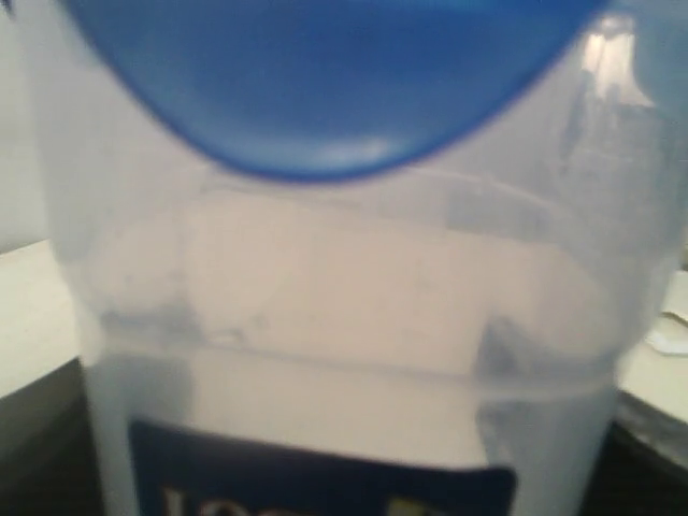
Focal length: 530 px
**Question:** Is the spot at (25, 281) out past 940 mm from the camera?
[a] Yes [b] No
**Answer:** [b] No

**Question:** Check if the spot at (19, 364) is closer to camera than the spot at (15, 281).
[a] No [b] Yes
**Answer:** [b] Yes

**Question:** Roughly how far is the spot at (25, 281) from the spot at (62, 302) in the actual scene?
[a] 117 mm [b] 60 mm
**Answer:** [b] 60 mm

**Question:** depth of the spot at (22, 277)
[a] 247 mm [b] 479 mm
**Answer:** [b] 479 mm

